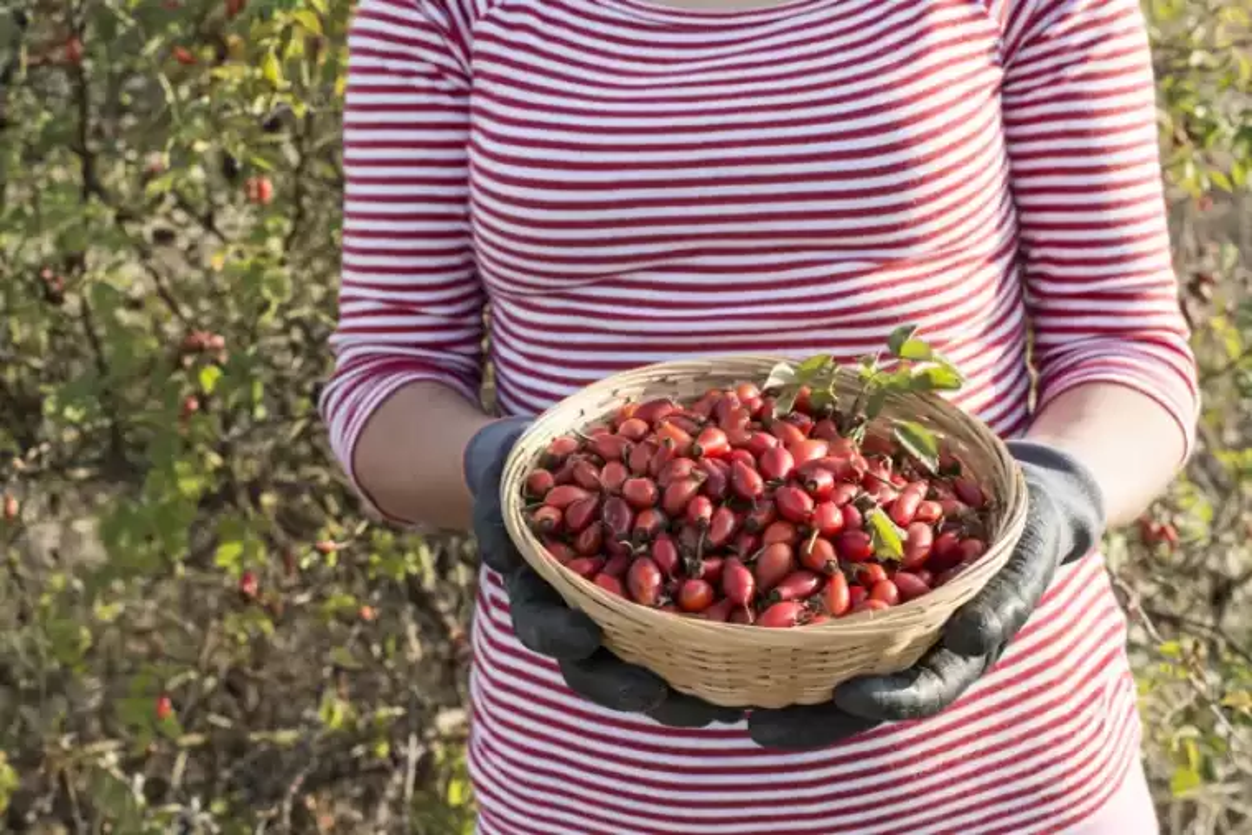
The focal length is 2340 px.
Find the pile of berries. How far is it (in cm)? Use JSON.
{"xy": [758, 506], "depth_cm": 114.1}
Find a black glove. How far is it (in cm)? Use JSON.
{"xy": [972, 623], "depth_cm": 109.1}
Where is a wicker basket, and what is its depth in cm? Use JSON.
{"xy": [758, 648], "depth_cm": 105.8}
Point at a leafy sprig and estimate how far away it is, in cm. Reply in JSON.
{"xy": [870, 404], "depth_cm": 119.3}
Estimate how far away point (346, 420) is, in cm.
132.9
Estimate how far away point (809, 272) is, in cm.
122.0
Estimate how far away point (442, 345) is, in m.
1.331
